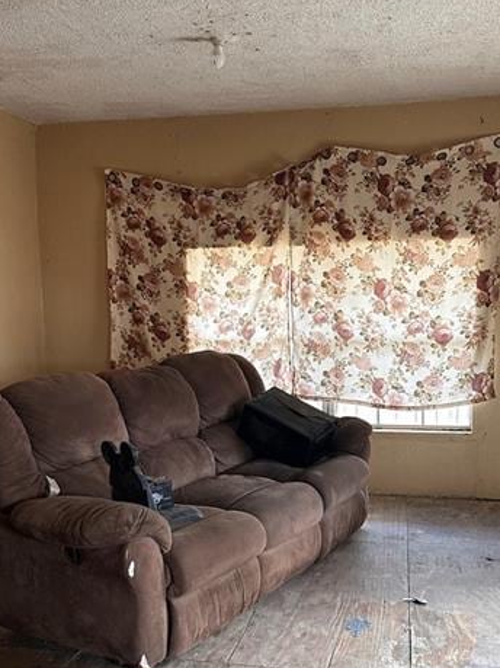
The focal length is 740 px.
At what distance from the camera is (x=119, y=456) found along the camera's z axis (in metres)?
2.75

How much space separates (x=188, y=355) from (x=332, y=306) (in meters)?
0.99

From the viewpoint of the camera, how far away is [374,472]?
452cm

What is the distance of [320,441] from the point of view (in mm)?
3776

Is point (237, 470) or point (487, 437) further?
point (487, 437)

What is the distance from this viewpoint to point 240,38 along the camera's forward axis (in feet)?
10.5

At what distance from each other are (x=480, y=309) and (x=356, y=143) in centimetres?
121

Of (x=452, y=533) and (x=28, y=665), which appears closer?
(x=28, y=665)

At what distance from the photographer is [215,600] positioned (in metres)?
2.64

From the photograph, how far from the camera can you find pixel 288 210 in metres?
4.52

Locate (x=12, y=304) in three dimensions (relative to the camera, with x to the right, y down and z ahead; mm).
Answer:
(-1438, -172, 4490)

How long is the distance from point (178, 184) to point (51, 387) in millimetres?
2003

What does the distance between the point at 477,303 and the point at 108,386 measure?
2.20m

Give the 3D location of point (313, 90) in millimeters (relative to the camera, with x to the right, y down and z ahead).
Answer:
(342, -1309, 4108)

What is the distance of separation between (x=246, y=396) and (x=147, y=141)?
5.89 ft

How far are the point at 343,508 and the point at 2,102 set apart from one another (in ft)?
9.61

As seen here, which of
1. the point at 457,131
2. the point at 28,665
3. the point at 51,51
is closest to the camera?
the point at 28,665

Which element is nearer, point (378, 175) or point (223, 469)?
point (223, 469)

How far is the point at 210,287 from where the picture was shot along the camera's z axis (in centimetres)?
463

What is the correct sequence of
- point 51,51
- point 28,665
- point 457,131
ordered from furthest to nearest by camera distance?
1. point 457,131
2. point 51,51
3. point 28,665

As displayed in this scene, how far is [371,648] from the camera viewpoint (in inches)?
101

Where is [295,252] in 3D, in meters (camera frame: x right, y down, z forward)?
(0.28, -0.49, 4.53)

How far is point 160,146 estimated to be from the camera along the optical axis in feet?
15.5
